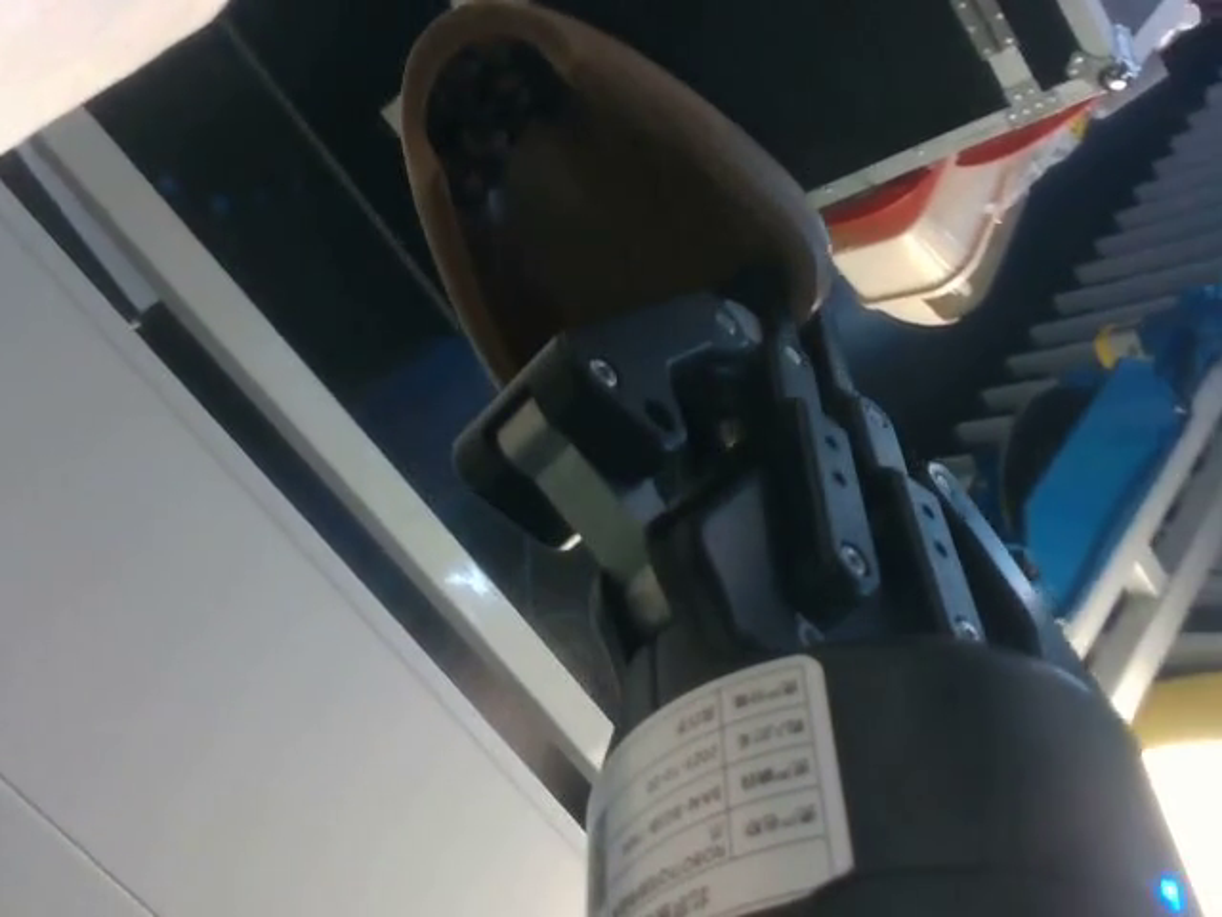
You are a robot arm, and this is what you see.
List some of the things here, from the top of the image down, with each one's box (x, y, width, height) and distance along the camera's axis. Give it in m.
red and white container: [823, 105, 263, 220]; 1.868 m
blue plastic object: [1025, 361, 159, 248]; 2.191 m

